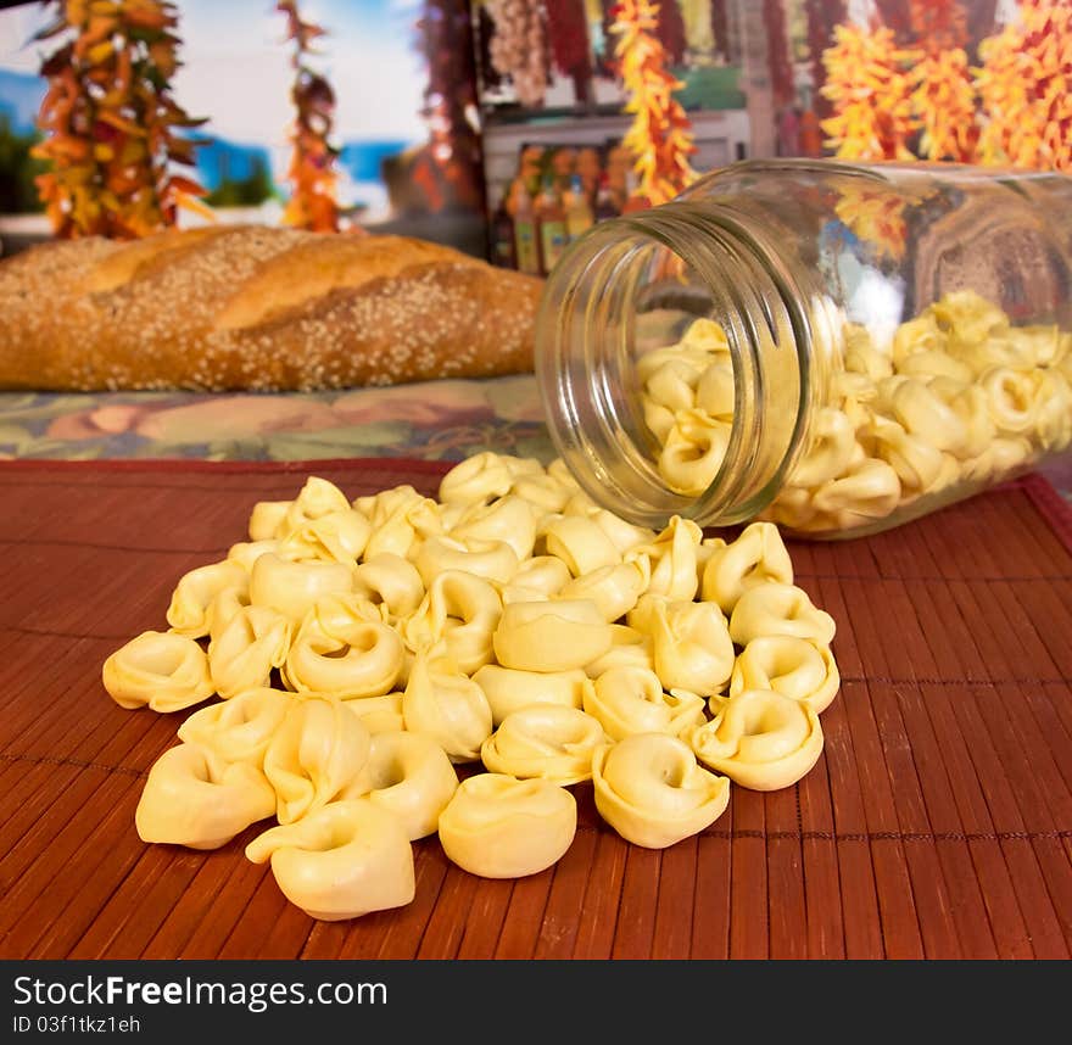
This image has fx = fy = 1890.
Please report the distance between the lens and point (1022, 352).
Close to 48.4 centimeters.
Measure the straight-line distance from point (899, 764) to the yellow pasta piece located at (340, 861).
They're about 11.9 centimeters apart.
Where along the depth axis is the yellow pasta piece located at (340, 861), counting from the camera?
Approximately 34.3 centimeters.
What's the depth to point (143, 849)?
Point (143, 849) sits about 36.9 centimeters away.
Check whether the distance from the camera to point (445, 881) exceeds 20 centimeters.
yep
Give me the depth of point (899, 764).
Around 38.7 centimeters.
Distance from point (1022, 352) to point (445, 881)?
Somewhere around 22.0 centimeters.
